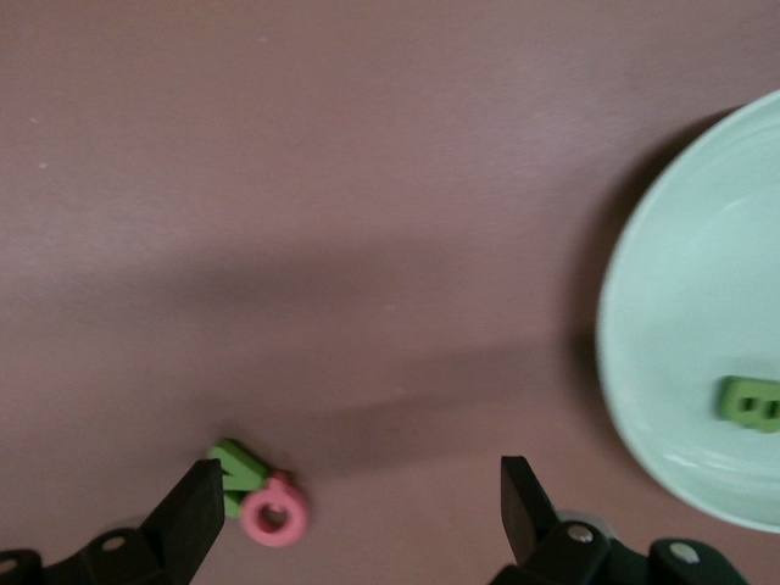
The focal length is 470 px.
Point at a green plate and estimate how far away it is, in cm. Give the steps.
Position in the image: (689, 311)
Opposite edges: (688, 149), (688, 501)
Span in pixels = 501 − 149 = 352 px
True span ≈ 15.3 cm
Depth = focal length × true span ÷ span in pixels = 470 × 15.3 ÷ 352 = 20.4 cm
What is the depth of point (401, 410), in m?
0.234
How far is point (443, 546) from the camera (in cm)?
24.6
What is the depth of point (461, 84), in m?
0.207
